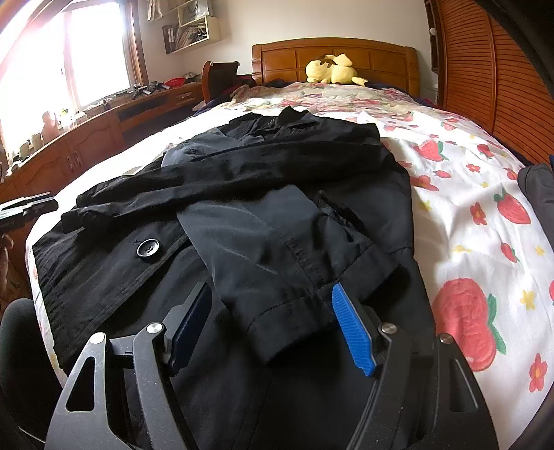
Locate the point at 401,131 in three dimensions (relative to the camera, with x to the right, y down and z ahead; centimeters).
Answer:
(30.7, -24.2, 39.2)

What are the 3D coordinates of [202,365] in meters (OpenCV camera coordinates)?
(-0.037, 0.071, 0.095)

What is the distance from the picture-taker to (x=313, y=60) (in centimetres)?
129.5

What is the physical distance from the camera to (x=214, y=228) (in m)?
0.165

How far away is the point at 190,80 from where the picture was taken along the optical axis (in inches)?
65.62

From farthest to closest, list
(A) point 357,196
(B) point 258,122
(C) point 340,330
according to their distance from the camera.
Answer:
1. (B) point 258,122
2. (A) point 357,196
3. (C) point 340,330

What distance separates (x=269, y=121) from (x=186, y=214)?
1.296ft

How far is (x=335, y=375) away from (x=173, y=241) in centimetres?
16.2

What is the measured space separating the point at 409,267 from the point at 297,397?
106mm

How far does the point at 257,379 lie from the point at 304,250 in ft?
0.272

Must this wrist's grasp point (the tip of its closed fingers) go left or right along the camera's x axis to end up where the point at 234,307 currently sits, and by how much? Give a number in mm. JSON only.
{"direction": "left", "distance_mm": 21}

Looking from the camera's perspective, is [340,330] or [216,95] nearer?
[340,330]

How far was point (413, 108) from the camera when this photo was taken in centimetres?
61.1

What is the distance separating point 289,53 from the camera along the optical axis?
1.325m

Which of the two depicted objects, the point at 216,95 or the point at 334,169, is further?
the point at 216,95

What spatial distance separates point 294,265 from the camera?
0.128 metres

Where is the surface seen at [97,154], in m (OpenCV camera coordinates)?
(-1.008, -0.463, 0.872)

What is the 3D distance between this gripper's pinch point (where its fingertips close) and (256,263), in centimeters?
2.1

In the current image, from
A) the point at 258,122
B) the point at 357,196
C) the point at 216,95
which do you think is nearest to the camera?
the point at 357,196

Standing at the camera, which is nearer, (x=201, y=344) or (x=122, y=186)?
(x=201, y=344)

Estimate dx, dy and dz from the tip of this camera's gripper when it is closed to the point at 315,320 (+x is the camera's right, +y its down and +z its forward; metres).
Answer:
(0.021, 0.007, -0.030)

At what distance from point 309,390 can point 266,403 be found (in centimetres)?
2.2

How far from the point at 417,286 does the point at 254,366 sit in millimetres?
109

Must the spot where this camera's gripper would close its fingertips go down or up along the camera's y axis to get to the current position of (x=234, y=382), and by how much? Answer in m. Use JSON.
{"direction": "down", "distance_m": 0.038}

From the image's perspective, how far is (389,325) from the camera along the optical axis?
0.223 feet

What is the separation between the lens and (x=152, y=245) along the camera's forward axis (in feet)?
0.564

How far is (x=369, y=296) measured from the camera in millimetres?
106
